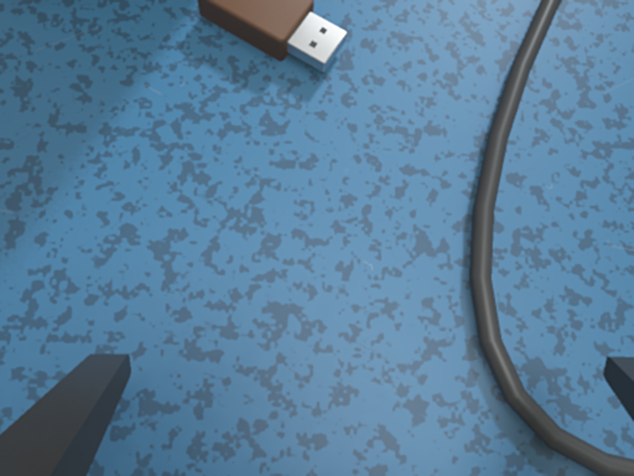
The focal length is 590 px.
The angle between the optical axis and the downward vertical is 18°.
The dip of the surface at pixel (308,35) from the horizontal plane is 0°.
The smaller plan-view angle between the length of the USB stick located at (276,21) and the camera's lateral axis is 31°.
